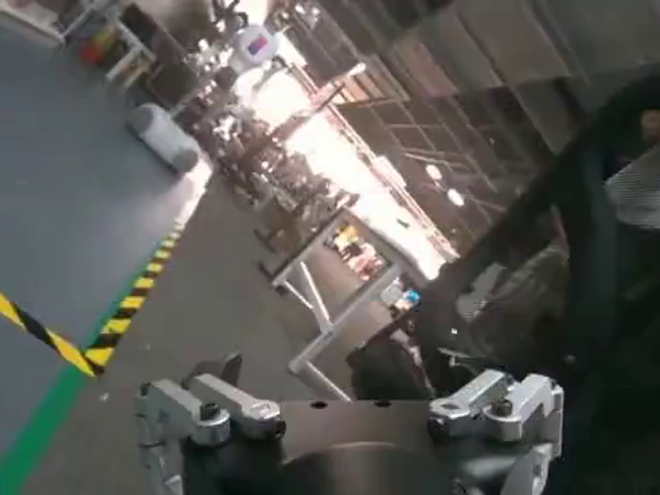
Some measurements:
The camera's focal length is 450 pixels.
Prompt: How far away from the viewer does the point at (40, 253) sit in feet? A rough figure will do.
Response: 4

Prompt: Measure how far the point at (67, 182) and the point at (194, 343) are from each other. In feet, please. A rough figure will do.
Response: 3

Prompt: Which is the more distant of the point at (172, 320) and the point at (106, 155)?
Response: point at (106, 155)

